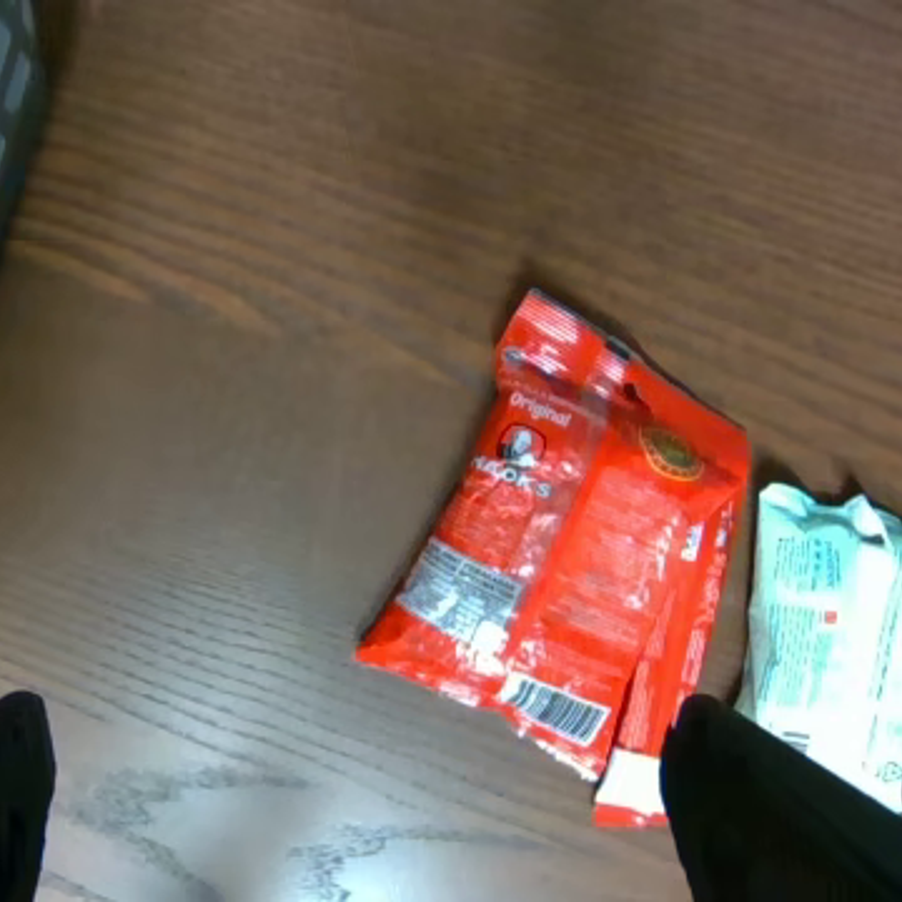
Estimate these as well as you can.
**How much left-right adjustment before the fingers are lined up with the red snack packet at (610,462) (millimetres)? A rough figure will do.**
Right by 98 millimeters.

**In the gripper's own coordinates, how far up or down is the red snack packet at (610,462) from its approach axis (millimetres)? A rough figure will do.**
Down by 68 millimeters.

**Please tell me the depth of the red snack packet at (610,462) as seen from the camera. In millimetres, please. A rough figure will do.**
310 millimeters.

